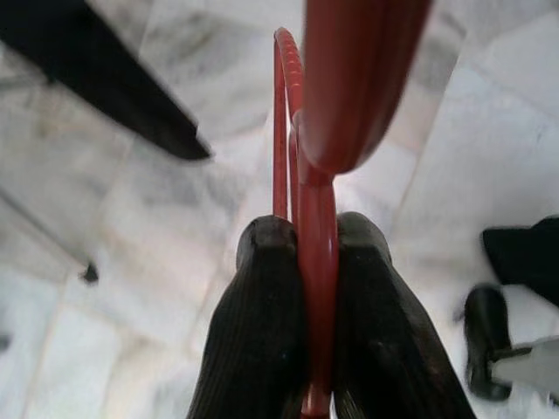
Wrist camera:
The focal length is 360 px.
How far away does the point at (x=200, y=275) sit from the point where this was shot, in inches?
roughly 26.9in
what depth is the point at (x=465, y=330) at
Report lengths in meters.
roughly 0.547m
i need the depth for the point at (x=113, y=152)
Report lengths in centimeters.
roughly 77.6cm
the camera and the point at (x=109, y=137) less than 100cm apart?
yep
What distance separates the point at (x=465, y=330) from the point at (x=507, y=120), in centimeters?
roughly 41.3cm
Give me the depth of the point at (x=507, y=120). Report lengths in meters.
roughly 0.681m
